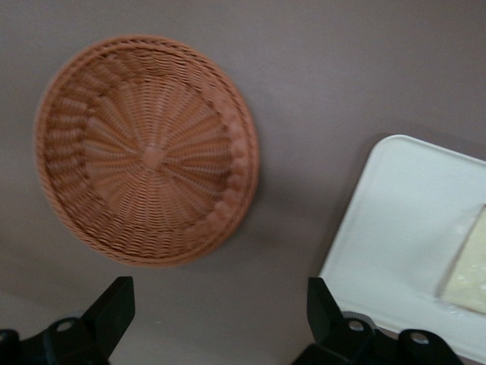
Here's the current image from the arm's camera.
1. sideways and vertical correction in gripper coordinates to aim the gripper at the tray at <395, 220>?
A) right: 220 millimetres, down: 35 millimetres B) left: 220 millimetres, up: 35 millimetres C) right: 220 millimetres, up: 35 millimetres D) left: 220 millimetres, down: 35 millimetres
A
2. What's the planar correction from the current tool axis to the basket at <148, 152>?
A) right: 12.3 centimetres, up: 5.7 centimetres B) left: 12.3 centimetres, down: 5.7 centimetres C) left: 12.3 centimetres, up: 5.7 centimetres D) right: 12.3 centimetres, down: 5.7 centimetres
C
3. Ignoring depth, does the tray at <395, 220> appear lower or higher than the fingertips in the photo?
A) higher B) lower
A
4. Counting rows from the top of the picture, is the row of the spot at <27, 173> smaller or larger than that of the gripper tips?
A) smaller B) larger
A
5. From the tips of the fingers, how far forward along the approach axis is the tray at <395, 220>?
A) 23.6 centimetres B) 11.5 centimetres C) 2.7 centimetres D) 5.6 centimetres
A
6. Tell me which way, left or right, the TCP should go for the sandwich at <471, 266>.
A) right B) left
A
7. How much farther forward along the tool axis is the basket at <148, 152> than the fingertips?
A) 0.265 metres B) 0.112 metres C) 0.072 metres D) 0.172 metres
A
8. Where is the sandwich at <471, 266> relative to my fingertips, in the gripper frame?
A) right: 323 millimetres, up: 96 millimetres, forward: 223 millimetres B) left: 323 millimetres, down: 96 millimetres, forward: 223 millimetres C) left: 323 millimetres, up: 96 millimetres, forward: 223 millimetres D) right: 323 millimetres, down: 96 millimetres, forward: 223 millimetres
D
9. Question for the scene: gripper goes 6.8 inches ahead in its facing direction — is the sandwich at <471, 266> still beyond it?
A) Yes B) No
A
